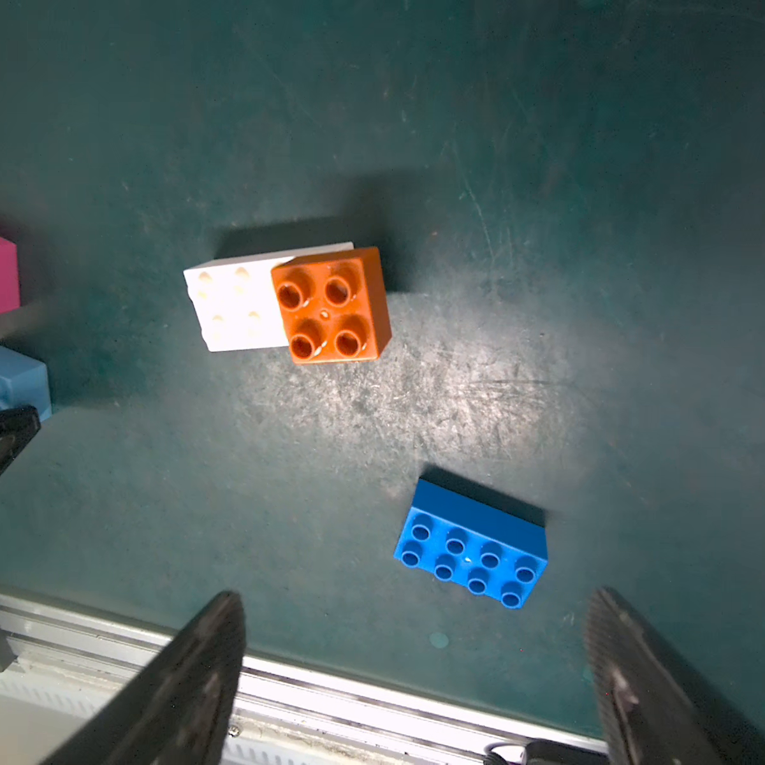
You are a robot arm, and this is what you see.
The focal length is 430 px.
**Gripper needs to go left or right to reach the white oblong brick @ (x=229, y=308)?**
Pretty sure it's left.

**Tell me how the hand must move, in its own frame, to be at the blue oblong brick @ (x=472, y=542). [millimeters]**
The TCP reaches the blue oblong brick @ (x=472, y=542) after a tool-frame translation of 31 millimeters to the right, 60 millimeters down and 79 millimeters forward.

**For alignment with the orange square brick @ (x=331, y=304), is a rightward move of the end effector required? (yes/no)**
No

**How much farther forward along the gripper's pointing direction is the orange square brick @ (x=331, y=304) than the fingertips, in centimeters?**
It's 6.9 centimeters.

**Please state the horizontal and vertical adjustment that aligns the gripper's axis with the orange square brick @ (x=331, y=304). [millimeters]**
The gripper should go 23 millimeters to the left and 46 millimeters up.

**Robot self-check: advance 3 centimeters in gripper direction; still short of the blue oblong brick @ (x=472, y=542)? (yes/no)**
Yes

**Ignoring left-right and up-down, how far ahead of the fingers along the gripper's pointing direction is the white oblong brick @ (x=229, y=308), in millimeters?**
That'd be 100 millimeters.

